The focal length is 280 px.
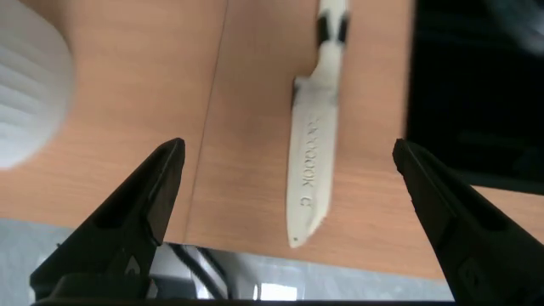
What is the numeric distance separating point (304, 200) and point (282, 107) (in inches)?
3.59

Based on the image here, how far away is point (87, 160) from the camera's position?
0.842 feet

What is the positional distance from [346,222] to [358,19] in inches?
8.15

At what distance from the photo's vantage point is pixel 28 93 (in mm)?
220

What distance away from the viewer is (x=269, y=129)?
0.264 meters

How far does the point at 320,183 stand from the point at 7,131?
256 millimetres

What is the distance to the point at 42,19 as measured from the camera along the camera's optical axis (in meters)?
0.266

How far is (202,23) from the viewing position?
0.923 feet

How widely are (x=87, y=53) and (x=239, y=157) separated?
7.36 inches

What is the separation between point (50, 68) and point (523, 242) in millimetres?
330

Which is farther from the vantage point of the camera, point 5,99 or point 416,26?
point 416,26

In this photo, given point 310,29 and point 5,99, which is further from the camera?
point 310,29

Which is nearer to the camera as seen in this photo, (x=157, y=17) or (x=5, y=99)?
(x=5, y=99)

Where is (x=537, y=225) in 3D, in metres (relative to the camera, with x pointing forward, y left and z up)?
(0.256, -0.251, -0.068)

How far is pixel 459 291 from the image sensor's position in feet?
0.269

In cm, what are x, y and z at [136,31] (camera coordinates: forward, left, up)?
(27.8, 13.6, 12.3)

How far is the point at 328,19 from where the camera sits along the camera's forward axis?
0.892 feet

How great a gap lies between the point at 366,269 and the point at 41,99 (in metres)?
0.318

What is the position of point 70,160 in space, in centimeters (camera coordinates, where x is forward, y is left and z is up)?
(25.6, 18.7, -0.7)

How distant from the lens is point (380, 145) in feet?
0.867

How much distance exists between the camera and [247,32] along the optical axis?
281 mm
